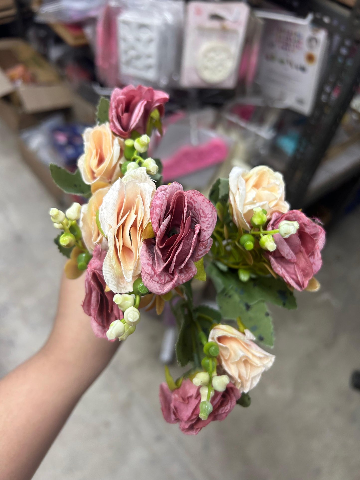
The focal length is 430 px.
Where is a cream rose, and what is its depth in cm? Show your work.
Location: (125, 227)
Opposite edges: (117, 292), (133, 170)
Span in the image = sqrt((133 - 117)**2 + (292 - 170)**2) = 123 px
Physical span ~ 7.2 cm
Depth = focal length * physical span / span in the image = 430 * 7.2 / 123 = 25.2 cm
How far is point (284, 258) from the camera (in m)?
0.280
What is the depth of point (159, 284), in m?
0.244
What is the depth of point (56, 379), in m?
0.368
